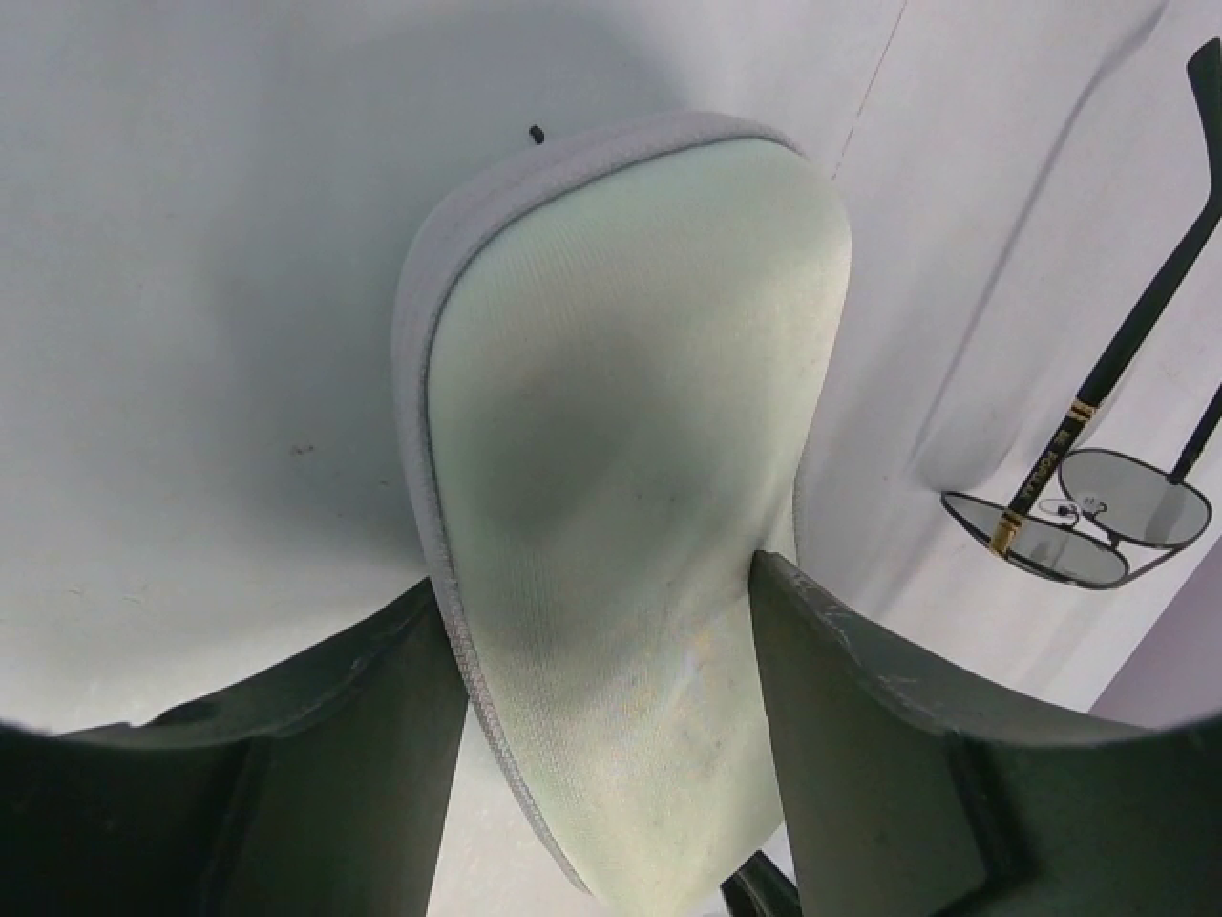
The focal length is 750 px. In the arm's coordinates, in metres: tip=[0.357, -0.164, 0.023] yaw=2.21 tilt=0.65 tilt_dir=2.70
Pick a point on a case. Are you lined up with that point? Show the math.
Case: pixel (629, 384)
Spot straight below the gripper: (608, 552)
Gap right in the image ≈ -0.004 m
Gap up in the image ≈ 0.044 m
Image right, in the arm's axes = (cos(yaw), sin(yaw)) = (cos(2.21), sin(2.21)) = (-0.597, 0.803)
Image up, in the arm's axes = (-sin(yaw), cos(yaw)) = (-0.803, -0.597)
Move = gap right × image right + gap up × image up = -0.004 × (-0.597, 0.803) + 0.044 × (-0.803, -0.597) = (-0.033, -0.029) m
Target = tip + move = (0.357, -0.164) + (-0.033, -0.029) = (0.324, -0.193) m
Distance to move = √((-0.033)² + (-0.029)²) = 0.044 m
Lined up (within 0.02 m)? 0.044 ≥ 0.02, so no
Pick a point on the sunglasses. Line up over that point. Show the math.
Sunglasses: pixel (1117, 509)
Spot straight below the gripper: (608, 552)
Gap right in the image ≈ 0.220 m
Gap up in the image ≈ -0.073 m (measured parallel to the ground, though from here the point appears above the landing spot)
Image right, in the arm's axes = (cos(yaw), sin(yaw)) = (cos(2.21), sin(2.21)) = (-0.597, 0.803)
Image up, in the arm's axes = (-sin(yaw), cos(yaw)) = (-0.803, -0.597)
Move = gap right × image right + gap up × image up = 0.220 × (-0.597, 0.803) + (-0.073) × (-0.803, -0.597) = (-0.073, 0.220) m
Target = tip + move = (0.357, -0.164) + (-0.073, 0.220) = (0.284, 0.056) m
Distance to move = √((-0.073)² + 0.220²) = 0.232 m
Lined up to begin with (within 0.02 m)? 0.232 ≥ 0.02, so no
